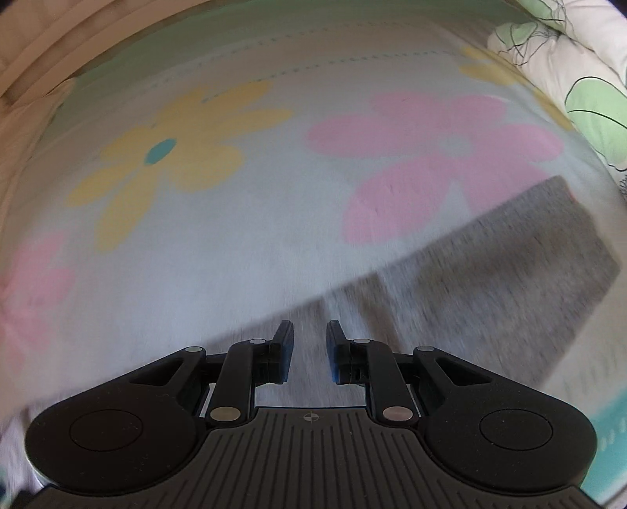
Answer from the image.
depth of the surface at (225, 383)
A rough figure will do.
Looks like 69 mm.
What is the distance between the camera and the surface at (236, 98)? A rough figure will do.
Roughly 321 mm.
Depth reading at the surface at (163, 193)? A rough figure will do.
Its depth is about 273 mm.
Okay, the surface at (225, 329) versus the surface at (430, 169): which one's closer to the camera?
The surface at (225, 329) sits closer.
Tell me the distance between the surface at (484, 178) and the surface at (430, 169). A rough figure will do.
Looks like 51 mm.
